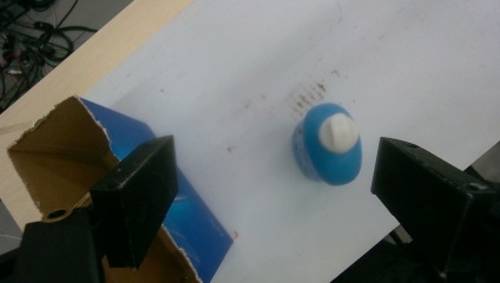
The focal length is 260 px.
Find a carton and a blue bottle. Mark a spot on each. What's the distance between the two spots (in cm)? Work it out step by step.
Carton: pixel (68, 150), depth ≈ 35.2 cm
Blue bottle: pixel (326, 138), depth ≈ 22.0 cm
Difference across the image ≈ 31.6 cm
Depth difference = 35.2 − 22.0 = 13.2 cm
Distance = √(difference across the image² + depth difference²) = √(31.6² + 13.2²) = 34.2 cm
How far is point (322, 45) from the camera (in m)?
0.42
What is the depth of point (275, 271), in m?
0.40
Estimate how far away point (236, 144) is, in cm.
42.0
